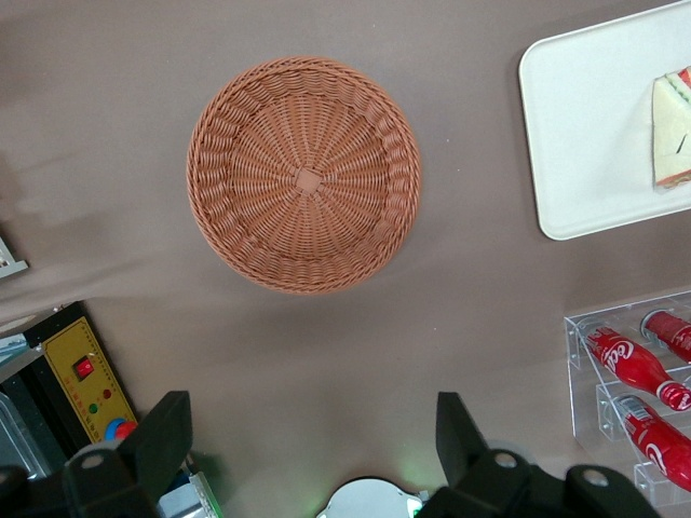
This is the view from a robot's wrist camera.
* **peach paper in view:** no
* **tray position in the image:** x=583, y=141
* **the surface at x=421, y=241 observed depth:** 0.601 m
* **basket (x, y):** x=305, y=175
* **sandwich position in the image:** x=672, y=130
